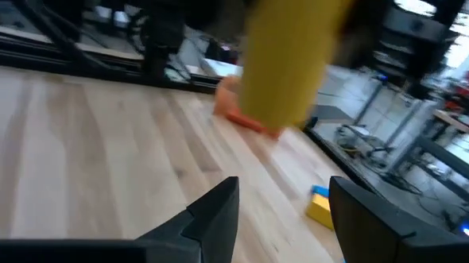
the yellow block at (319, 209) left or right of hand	right
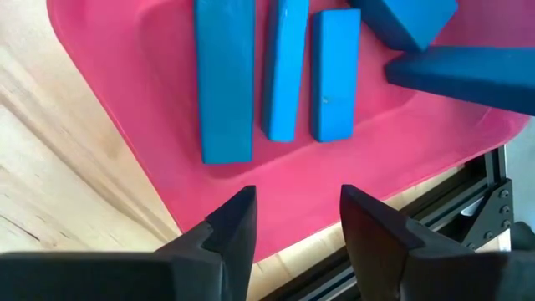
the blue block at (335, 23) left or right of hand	right
